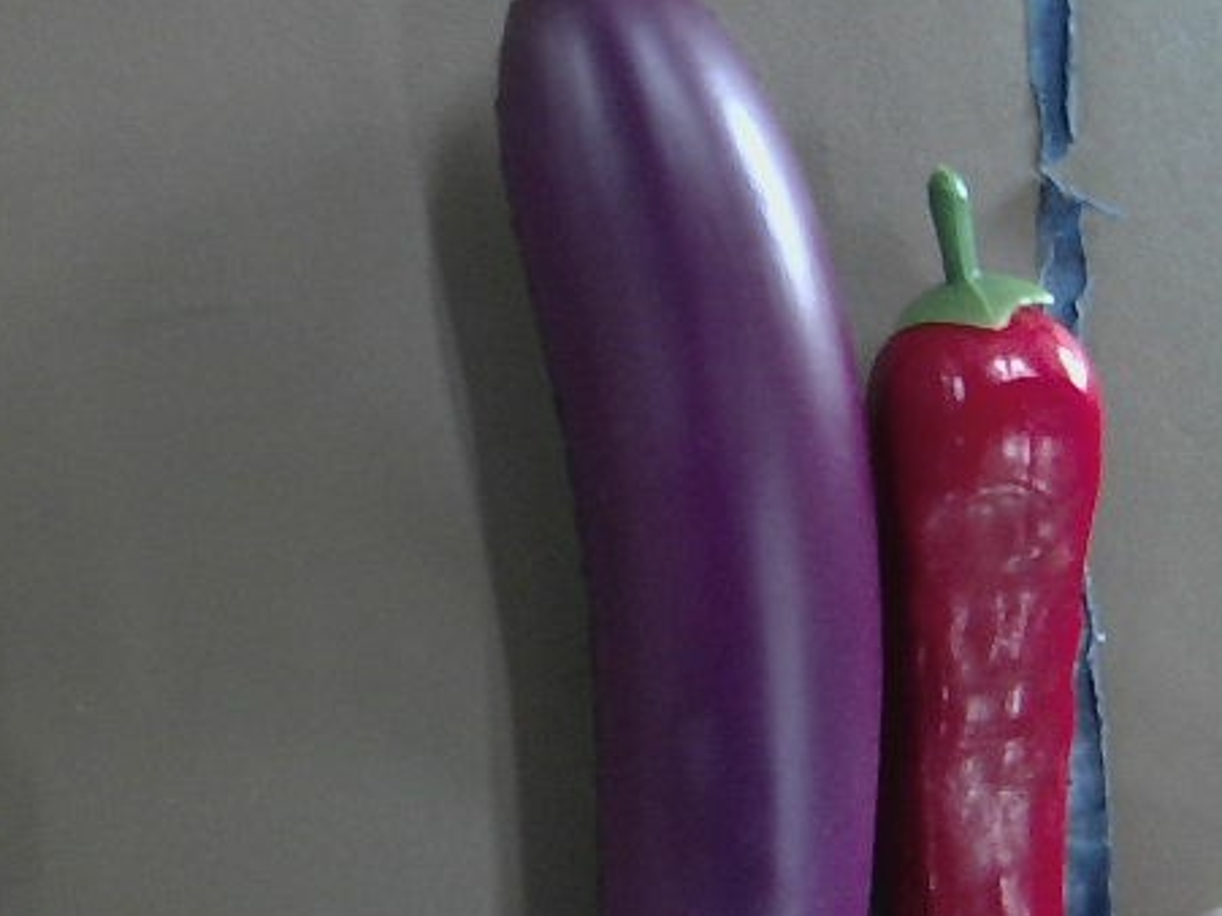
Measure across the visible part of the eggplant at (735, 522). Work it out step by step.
Actual size ≈ 4.0 cm
Endpoints: (580, 539), (871, 508)
Size in pixels = √((871 - 580)² + (539 - 508)²) = 293 px
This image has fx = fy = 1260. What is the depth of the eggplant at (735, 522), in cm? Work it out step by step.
Distance = focal length · actual size / size in pixels = 1260 · 4.0 / 293 = 17.2 cm
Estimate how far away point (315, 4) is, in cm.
18.4
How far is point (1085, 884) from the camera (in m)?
0.226
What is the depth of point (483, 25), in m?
0.189
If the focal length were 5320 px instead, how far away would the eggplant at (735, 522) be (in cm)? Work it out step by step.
Distance = focal length · actual size / size in pixels = 5320 · 4.0 / 293 = 72.6 cm
